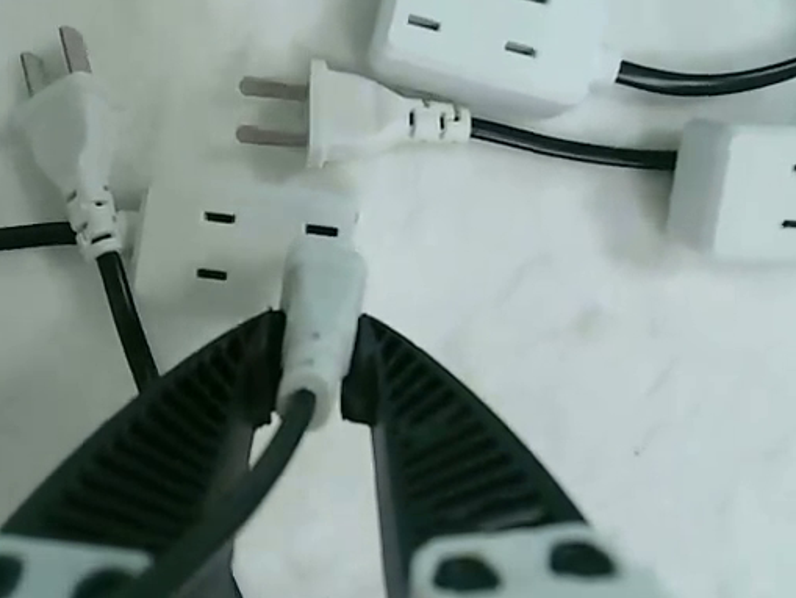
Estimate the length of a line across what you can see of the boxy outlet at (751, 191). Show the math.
Physical size ~ 3.0 cm
Edge pixels: (749, 261), (754, 125)
Apparent size = sqrt((754 - 749)**2 + (261 - 125)**2) = 136 px
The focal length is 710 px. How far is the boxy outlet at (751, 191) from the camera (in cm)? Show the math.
Distance from the camera = focal length * physical size / apparent size = 710 * 3.0 / 136 = 15.7 cm
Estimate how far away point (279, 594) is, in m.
0.17
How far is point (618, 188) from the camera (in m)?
0.18
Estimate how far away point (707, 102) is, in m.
0.18
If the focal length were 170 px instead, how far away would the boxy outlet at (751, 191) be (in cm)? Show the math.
Distance from the camera = focal length * physical size / apparent size = 170 * 3.0 / 136 = 3.8 cm
